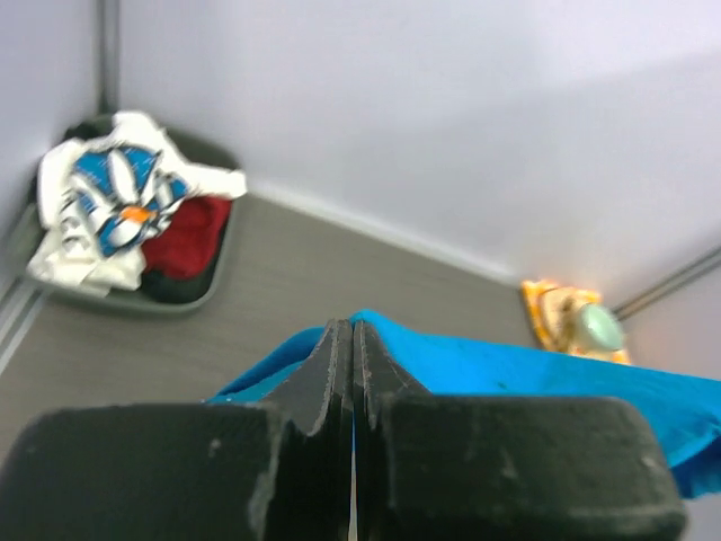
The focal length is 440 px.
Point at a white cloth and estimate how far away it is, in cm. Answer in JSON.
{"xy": [110, 192], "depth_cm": 58.6}
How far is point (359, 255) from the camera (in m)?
0.860
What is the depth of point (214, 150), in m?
0.779
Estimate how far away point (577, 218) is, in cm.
88.1
